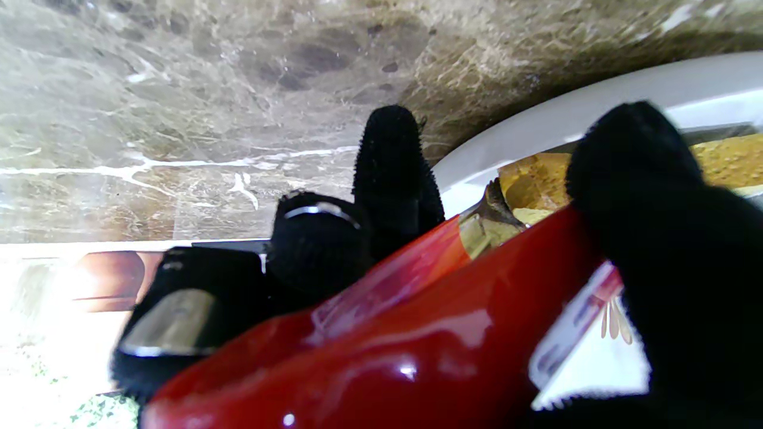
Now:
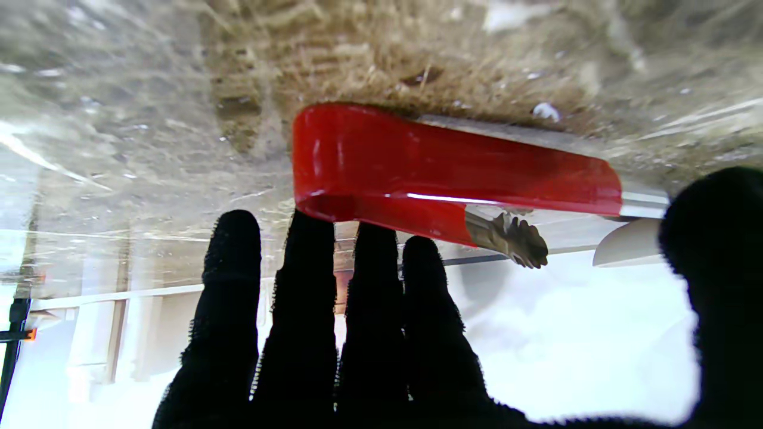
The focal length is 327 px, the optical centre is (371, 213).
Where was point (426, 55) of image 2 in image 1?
moved
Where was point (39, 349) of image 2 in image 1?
out of view
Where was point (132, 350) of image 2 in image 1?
out of view
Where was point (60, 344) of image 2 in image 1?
out of view
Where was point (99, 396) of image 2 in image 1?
out of view
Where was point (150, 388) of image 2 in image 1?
out of view
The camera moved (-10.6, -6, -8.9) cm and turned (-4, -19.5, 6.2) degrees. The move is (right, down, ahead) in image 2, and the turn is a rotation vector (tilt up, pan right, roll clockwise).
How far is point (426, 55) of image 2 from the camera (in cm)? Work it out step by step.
In image 1: it moved, so can't triangulate
Depth by eye ≈ 7.1 cm
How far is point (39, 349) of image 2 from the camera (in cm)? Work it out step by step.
In image 1: out of view, so can't triangulate
Depth by eye ≈ 59.8 cm
